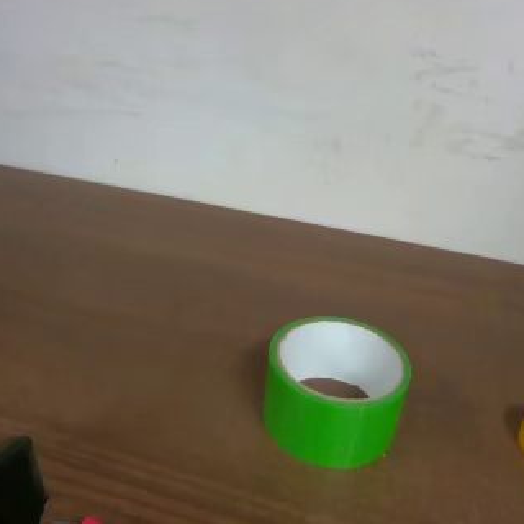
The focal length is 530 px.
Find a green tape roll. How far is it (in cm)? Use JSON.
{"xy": [334, 431], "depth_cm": 30.5}
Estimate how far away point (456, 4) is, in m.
0.512
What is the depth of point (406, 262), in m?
0.577
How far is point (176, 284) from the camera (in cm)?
48.2
